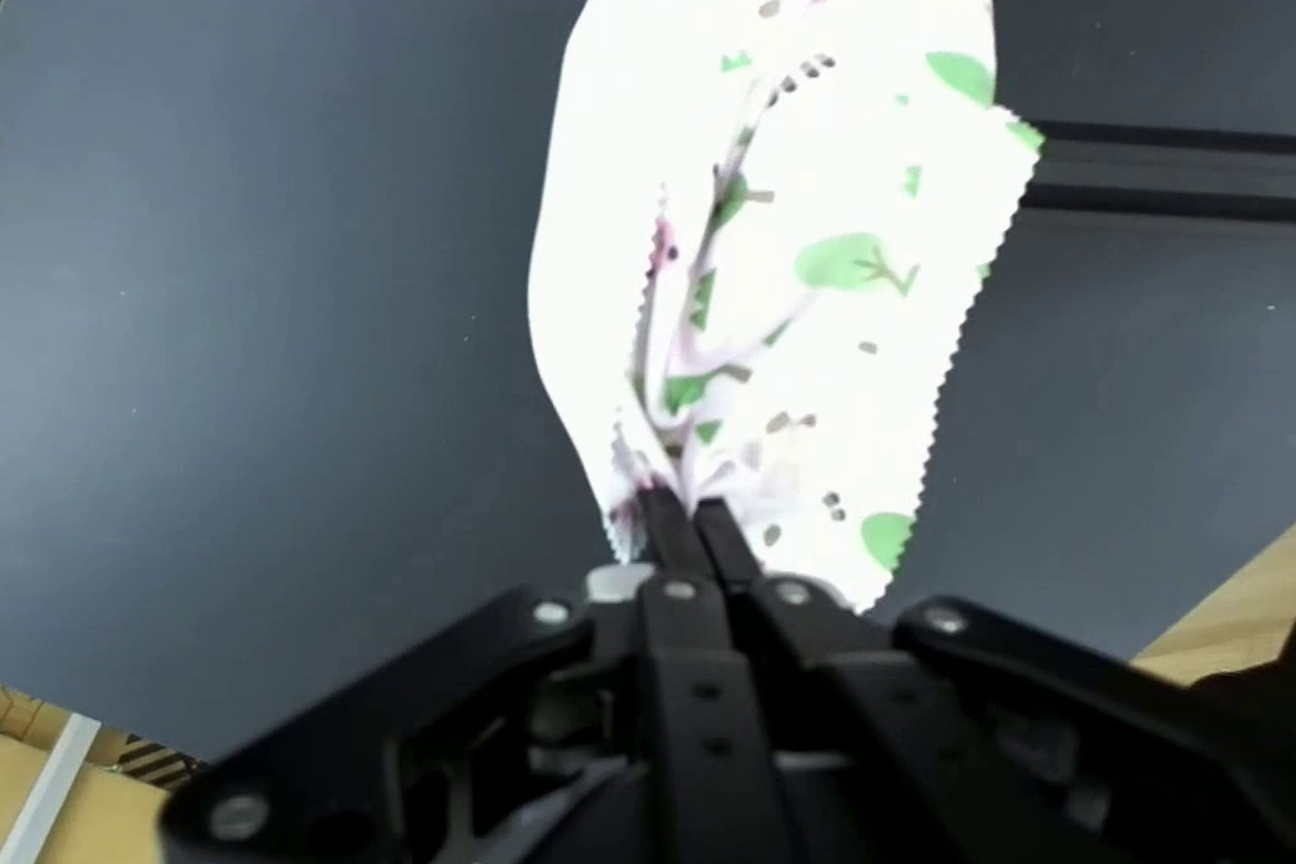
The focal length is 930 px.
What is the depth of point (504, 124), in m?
0.406
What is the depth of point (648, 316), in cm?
16.5
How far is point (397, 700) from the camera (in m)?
0.102
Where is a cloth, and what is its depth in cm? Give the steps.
Location: (791, 158)
Edges: (540, 222), (965, 310)
Size in pixels = sqrt((965 - 540)**2 + (310 - 222)**2) = 434 px
Real size ~ 7.8 cm
Depth = focal length * real size / size in pixels = 930 * 7.8 / 434 = 16.7 cm
